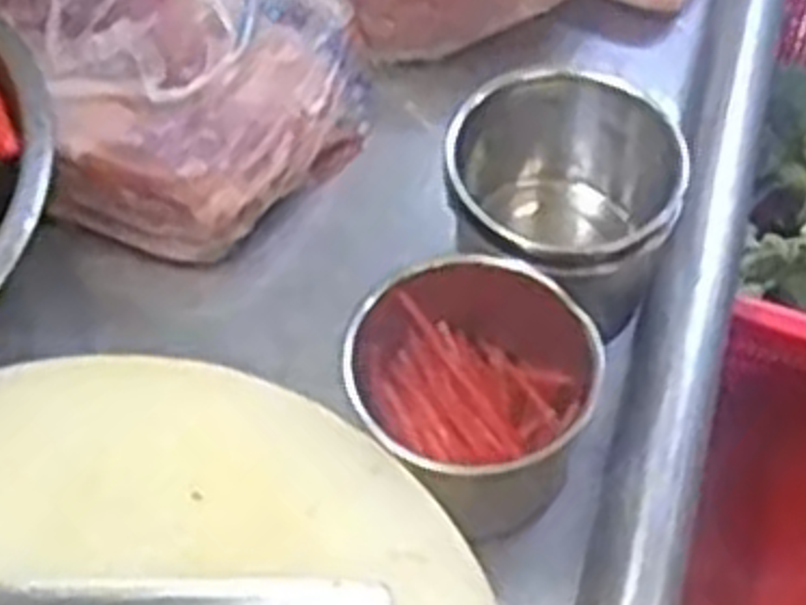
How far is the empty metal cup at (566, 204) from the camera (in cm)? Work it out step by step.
Edge pixels: (458, 110), (663, 250)
True span ≈ 12.9 cm
Span in the image = √((663 − 458)² + (250 − 110)²) = 248 px
Focal length ≈ 1430 px
Distance from the camera = focal length × true span / span in the image = 1430 × 12.9 / 248 = 74.4 cm
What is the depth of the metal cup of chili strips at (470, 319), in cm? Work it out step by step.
Edge pixels: (367, 297), (553, 500)
True span ≈ 13.4 cm
Span in the image = √((553 − 367)² + (500 − 297)²) = 275 px
Distance from the camera = focal length × true span / span in the image = 1430 × 13.4 / 275 = 69.7 cm
